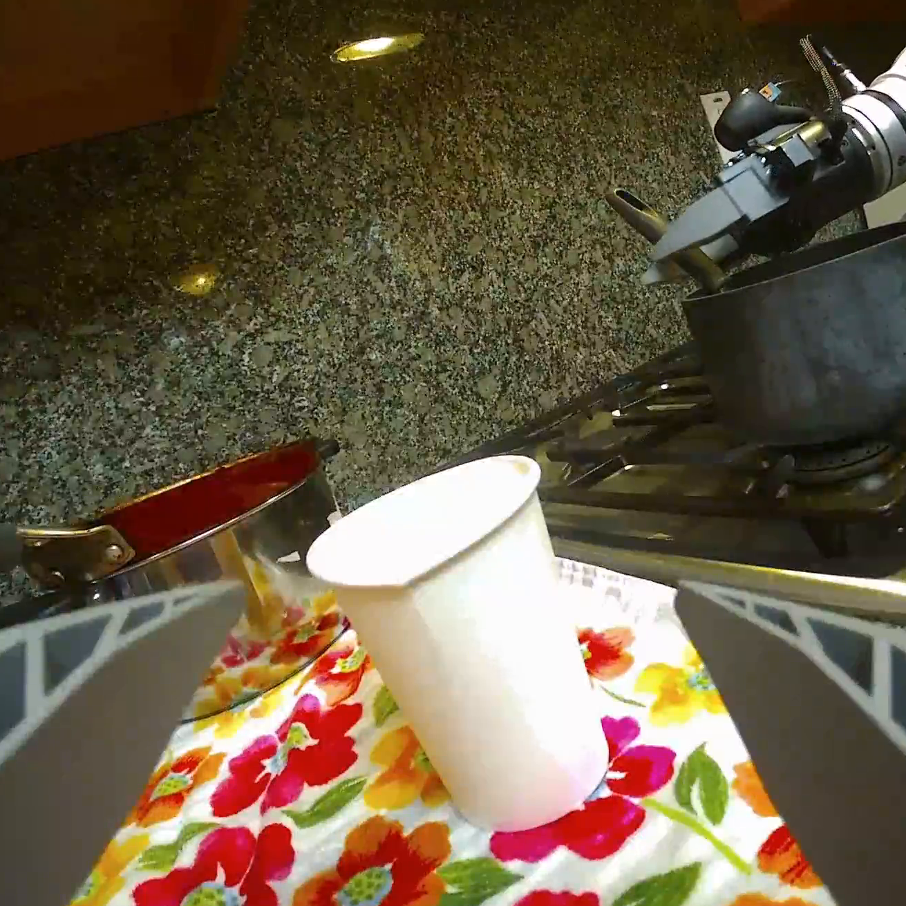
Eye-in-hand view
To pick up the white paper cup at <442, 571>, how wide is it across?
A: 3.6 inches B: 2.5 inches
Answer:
B
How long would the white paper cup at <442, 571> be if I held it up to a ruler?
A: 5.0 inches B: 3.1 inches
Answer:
A
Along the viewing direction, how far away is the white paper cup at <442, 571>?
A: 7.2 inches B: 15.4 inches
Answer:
A
